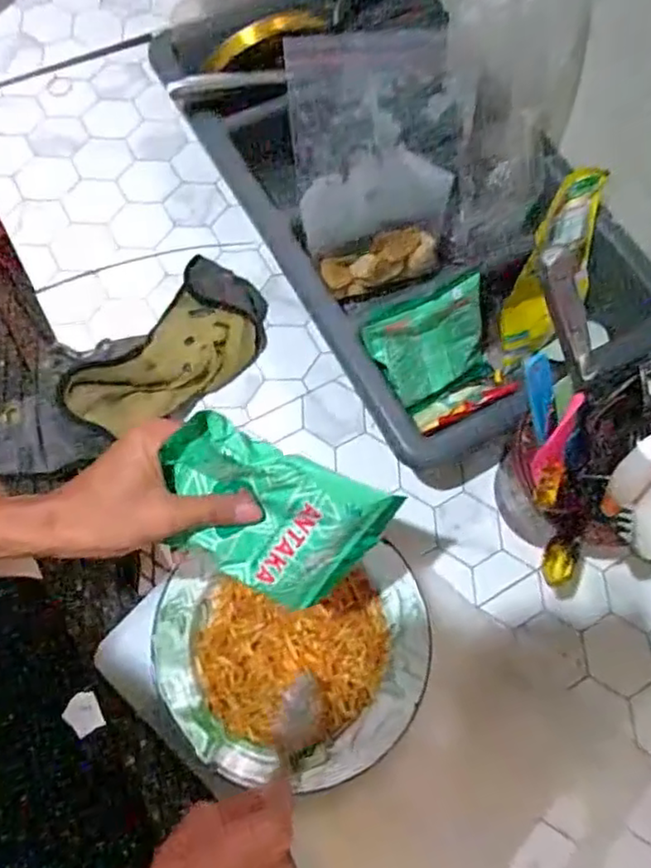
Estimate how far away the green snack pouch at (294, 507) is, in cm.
39.7
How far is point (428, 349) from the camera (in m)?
0.576
